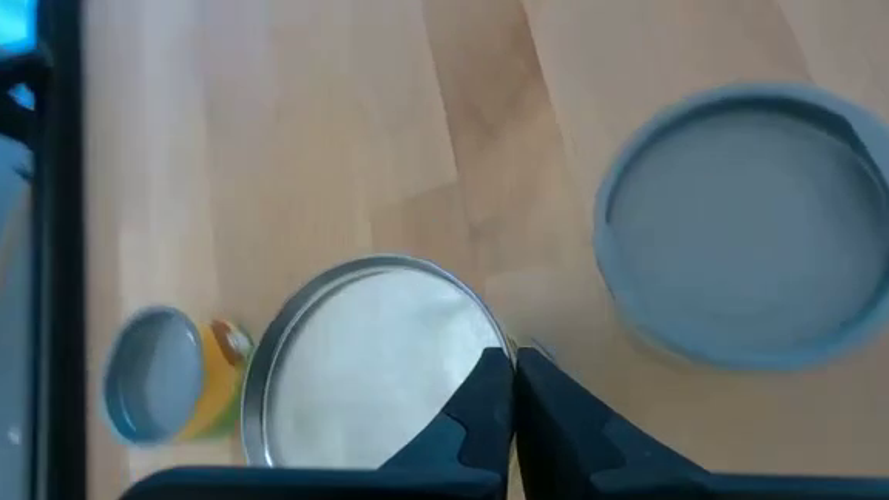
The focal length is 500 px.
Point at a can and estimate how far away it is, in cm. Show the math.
Pixel: (176, 360)
Edge pixels: (162, 441), (186, 316)
Size in the image = √((186 - 162)² + (441 - 316)²) = 127 px
True size ≈ 5.7 cm
Distance from the camera = focal length × true size / size in the image = 500 × 5.7 / 127 = 22.4 cm
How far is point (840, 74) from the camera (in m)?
0.181
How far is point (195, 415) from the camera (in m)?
0.219
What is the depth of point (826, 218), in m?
0.107
